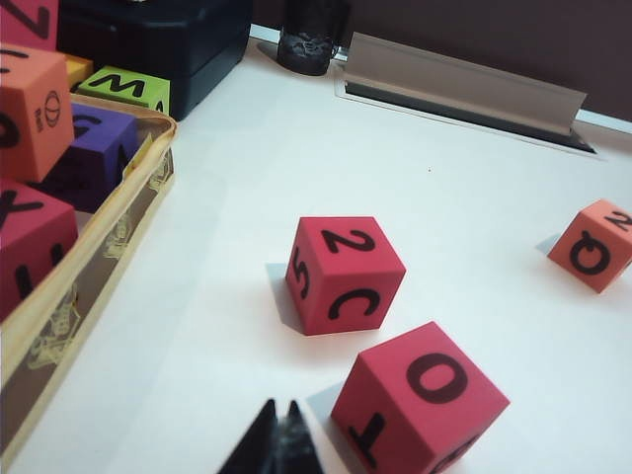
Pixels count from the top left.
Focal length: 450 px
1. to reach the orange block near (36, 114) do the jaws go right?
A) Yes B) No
B)
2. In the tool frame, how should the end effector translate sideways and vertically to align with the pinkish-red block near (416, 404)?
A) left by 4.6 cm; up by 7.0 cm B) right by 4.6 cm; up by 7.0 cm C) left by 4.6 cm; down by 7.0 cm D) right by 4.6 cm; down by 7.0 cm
D)
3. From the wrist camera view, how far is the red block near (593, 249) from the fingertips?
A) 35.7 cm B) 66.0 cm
A)
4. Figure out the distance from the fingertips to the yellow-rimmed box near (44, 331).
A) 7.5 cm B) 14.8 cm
B)
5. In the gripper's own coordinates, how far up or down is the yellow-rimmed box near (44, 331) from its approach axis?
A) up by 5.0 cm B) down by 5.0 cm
B)
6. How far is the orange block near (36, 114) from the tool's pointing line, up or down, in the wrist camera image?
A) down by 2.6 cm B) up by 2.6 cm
B)
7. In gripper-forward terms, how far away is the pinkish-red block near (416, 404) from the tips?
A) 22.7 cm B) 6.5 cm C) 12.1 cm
B)
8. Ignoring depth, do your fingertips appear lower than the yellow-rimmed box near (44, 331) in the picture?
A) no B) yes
B)
